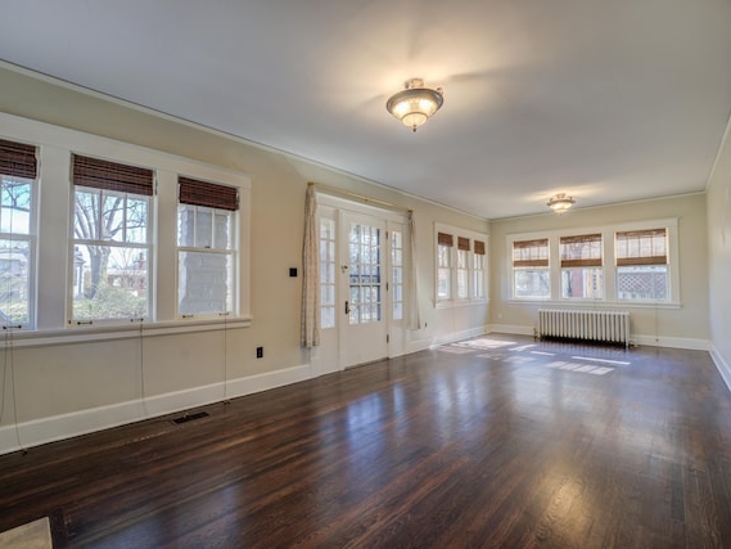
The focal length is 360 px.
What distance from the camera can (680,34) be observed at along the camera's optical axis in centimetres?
241

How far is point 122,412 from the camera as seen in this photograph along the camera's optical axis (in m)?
3.11

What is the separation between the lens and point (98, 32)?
2320 mm

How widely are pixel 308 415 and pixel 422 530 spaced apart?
68.9 inches

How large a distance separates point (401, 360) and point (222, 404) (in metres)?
2.94

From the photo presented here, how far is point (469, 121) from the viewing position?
362 cm

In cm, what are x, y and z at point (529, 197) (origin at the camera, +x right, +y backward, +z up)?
(301, -674, 142)

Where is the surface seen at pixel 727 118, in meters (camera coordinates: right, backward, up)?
(3.53, -3.64, 1.52)

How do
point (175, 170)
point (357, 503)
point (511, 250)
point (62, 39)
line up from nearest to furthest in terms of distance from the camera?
point (357, 503)
point (62, 39)
point (175, 170)
point (511, 250)

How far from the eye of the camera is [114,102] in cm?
313

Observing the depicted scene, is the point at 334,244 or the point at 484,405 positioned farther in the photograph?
the point at 334,244

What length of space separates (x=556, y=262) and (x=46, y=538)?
8.71 metres

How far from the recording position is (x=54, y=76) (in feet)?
9.19

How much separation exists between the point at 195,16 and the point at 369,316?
4256mm

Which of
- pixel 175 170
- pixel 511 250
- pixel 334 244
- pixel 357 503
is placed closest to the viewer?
pixel 357 503

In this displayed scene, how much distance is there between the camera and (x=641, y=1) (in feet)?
6.97

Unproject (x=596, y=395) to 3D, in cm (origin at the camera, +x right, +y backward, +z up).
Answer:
(248, -397, -130)

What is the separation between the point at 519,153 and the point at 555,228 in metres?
4.28

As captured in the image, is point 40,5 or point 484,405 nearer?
point 40,5

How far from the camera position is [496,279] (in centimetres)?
898

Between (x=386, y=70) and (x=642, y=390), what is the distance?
14.2ft

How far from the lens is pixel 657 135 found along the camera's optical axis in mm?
4033

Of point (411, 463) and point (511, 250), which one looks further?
point (511, 250)
